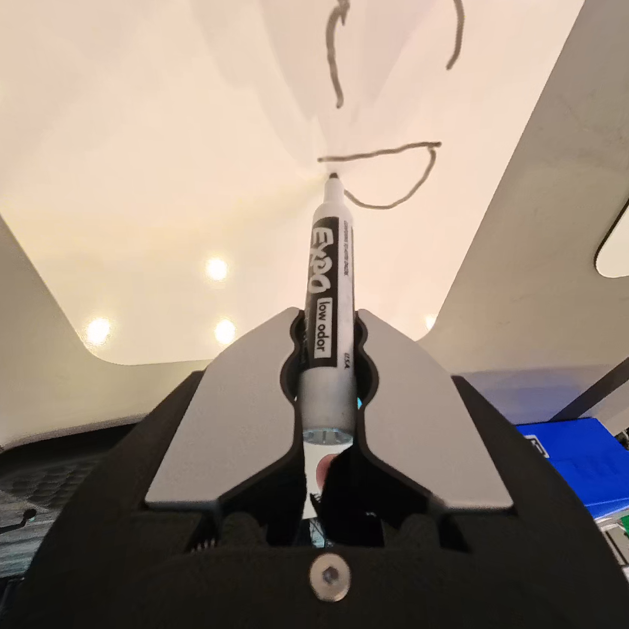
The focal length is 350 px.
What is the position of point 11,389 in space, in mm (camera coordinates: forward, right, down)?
(233, -196, 50)

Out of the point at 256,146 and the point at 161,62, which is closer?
the point at 161,62

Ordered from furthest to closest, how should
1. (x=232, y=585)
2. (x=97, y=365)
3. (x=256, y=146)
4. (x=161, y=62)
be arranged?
(x=97, y=365), (x=256, y=146), (x=161, y=62), (x=232, y=585)

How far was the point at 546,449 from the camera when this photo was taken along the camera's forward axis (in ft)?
1.284

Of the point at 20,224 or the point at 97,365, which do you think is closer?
the point at 20,224

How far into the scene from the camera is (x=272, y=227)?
17.8 cm

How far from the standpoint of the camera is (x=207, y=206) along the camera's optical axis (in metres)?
0.166

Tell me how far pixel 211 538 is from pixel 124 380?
213 mm

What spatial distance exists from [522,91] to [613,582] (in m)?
0.176

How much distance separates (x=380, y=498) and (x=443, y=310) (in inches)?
7.73

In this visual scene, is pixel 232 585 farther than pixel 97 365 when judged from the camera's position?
No

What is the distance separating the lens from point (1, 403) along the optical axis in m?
0.241

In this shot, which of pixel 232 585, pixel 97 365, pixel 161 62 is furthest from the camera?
pixel 97 365

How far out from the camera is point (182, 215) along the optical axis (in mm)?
167

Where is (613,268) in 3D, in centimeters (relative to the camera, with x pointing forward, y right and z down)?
(23.5, 21.2, -3.2)

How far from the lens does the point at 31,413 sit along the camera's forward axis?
0.831 feet

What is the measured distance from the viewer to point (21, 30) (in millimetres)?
119

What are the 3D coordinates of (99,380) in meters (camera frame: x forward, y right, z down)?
(0.240, -0.144, 0.046)

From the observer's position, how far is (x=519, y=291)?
0.241 meters

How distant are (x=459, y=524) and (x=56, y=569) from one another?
66 millimetres

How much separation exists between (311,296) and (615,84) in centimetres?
17.0

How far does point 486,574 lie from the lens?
0.047 metres

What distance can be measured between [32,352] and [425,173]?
242mm
